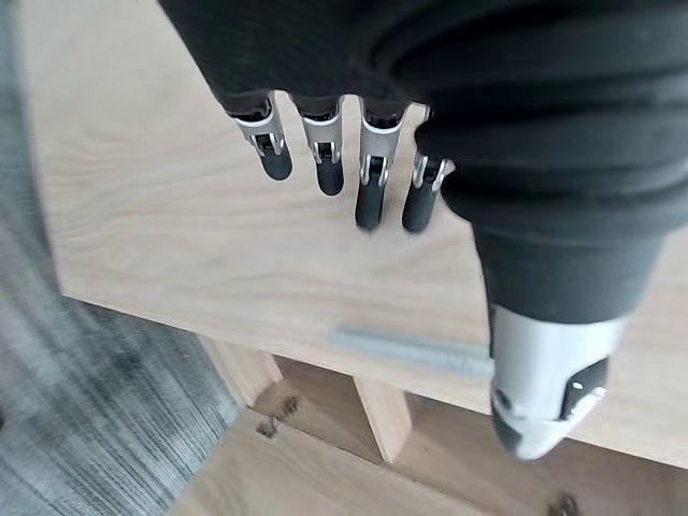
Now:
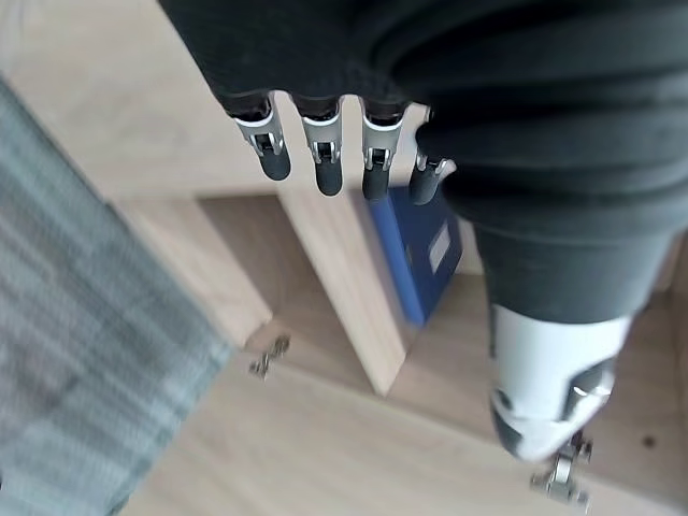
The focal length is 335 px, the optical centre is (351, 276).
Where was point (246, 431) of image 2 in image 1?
[251, 495]
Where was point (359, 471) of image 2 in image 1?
out of view
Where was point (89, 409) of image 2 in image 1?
[100, 462]
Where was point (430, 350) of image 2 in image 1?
[435, 420]
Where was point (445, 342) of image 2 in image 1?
[450, 412]
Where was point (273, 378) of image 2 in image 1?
[281, 441]
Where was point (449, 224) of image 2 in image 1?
hidden
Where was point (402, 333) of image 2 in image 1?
[409, 401]
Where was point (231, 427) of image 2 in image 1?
[235, 490]
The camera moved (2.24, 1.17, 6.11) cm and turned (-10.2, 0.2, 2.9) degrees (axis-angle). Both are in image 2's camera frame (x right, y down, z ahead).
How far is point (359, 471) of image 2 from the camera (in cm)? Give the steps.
Same point in image 1: out of view, so can't triangulate
Depth ≈ 47.3 cm
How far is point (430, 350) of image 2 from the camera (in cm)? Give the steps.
Same point in image 1: (435, 420)
Lens distortion: small
Corrected for the turn = (435, 420) rotated by (10.2, -0.2, -2.9) degrees = (434, 350)
Parallax in x = 434 - 430 = 4 px, too small to triangulate
Depth ≈ 55.2 cm
